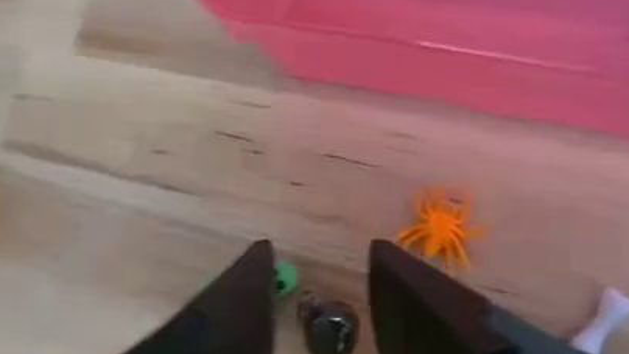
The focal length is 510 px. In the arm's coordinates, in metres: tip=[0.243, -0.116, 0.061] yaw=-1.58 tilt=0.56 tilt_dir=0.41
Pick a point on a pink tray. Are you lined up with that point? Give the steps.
Pink tray: pixel (520, 19)
Where the gripper would land: (360, 255)
Offset right in the picture ≈ 0.057 m
Offset up in the picture ≈ 0.082 m
Picture right, in the arm's axes = (cos(yaw), sin(yaw)) = (cos(-1.58), sin(-1.58)) = (-0.009, -1.000)
Picture up, in the arm's axes = (-sin(yaw), cos(yaw)) = (1.000, -0.009)
Move = offset right · picture right + offset up · picture up = 0.057 · (-0.009, -1.000) + 0.082 · (1.000, -0.009) = (0.081, -0.058) m
Goal = tip + move = (0.243, -0.116) + (0.081, -0.058) = (0.324, -0.174) m
Length of the move = √(0.081² + (-0.058)²) = 0.100 m
Lined up (within 0.02 m)? 0.100 ≥ 0.02, so no
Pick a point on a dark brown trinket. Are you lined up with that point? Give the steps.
Dark brown trinket: pixel (329, 331)
Where the gripper would land: (360, 255)
Offset right in the picture ≈ -0.011 m
Offset up in the picture ≈ -0.025 m
Picture right, in the arm's axes = (cos(yaw), sin(yaw)) = (cos(-1.58), sin(-1.58)) = (-0.009, -1.000)
Picture up, in the arm's axes = (-sin(yaw), cos(yaw)) = (1.000, -0.009)
Move = offset right · picture right + offset up · picture up = -0.011 · (-0.009, -1.000) + (-0.025) · (1.000, -0.009) = (-0.025, 0.011) m
Goal = tip + move = (0.243, -0.116) + (-0.025, 0.011) = (0.218, -0.105) m
Length of the move = √((-0.025)² + 0.011²) = 0.027 m
Lined up (within 0.02 m)? 0.027 ≥ 0.02, so no
